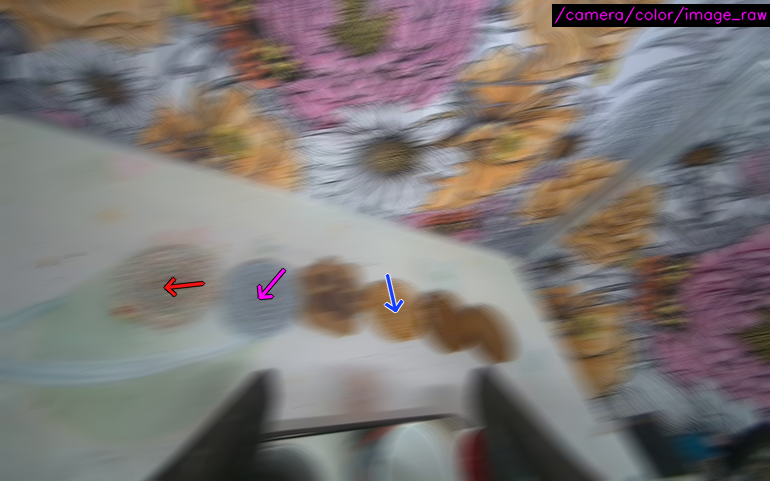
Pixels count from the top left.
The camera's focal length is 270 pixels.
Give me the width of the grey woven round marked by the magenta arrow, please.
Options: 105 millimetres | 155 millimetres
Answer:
105 millimetres
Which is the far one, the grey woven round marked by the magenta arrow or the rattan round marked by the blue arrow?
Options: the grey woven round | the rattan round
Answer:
the rattan round
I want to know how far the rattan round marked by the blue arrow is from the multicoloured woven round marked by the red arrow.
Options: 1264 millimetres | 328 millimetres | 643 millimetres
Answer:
328 millimetres
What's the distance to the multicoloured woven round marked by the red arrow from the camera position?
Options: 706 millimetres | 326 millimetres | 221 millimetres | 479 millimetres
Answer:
326 millimetres
